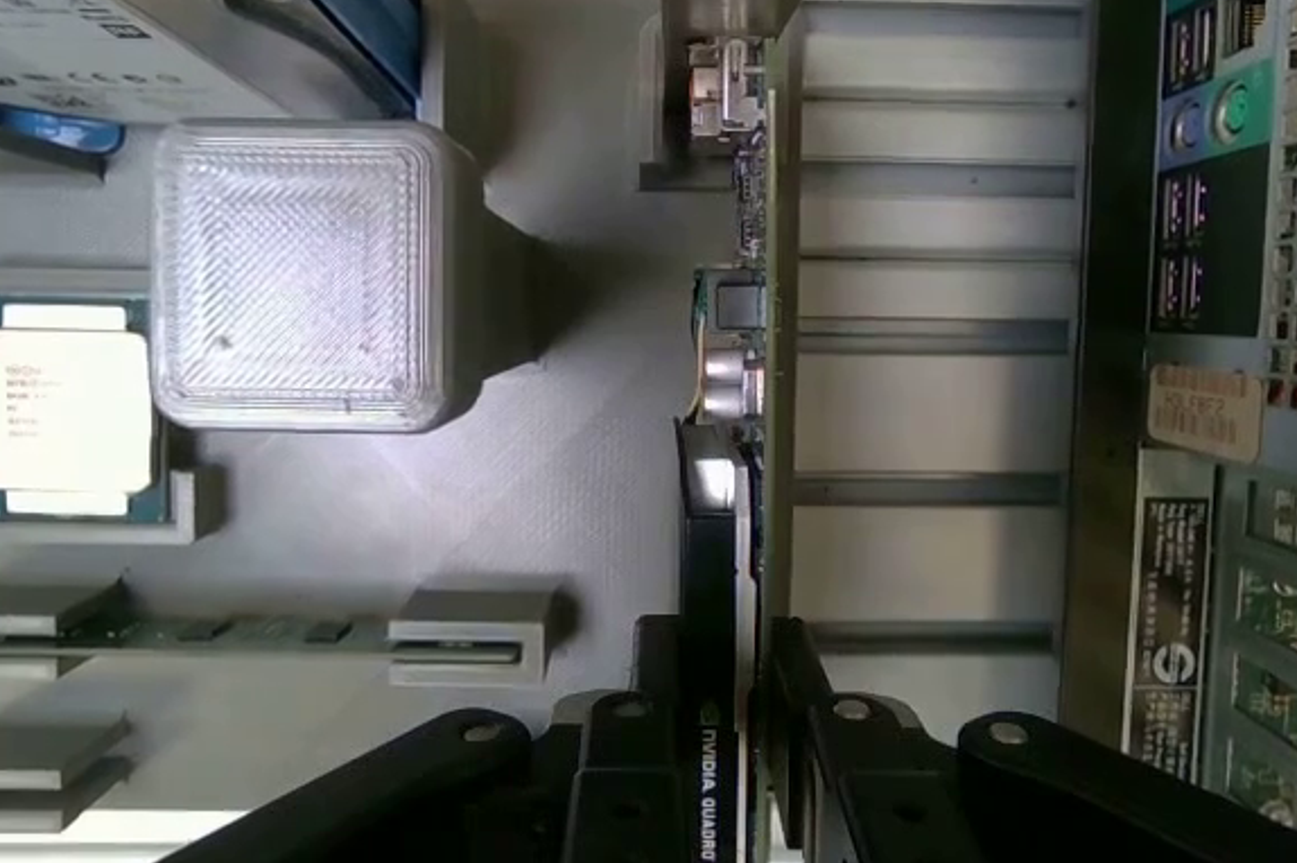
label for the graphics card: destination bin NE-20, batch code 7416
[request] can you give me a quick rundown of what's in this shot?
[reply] a black gripper is holding an nvidia quadro card on edge above a grey surface with computer parts around it. on the left there's a clear ribbed square piece, a processor and a green memory module in a grey holder. on the right there's a row of metal slots and a motherboard with its ports showing.
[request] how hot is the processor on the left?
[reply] can't tell that from a photo.
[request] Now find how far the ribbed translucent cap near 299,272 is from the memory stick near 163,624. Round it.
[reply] 18 centimetres
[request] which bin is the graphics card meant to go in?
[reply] it's meant to go in bin NE-20.
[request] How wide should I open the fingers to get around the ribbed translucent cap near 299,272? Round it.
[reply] 3 centimetres
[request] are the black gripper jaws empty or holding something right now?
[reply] they're closed around a circuit card, so they're holding something.
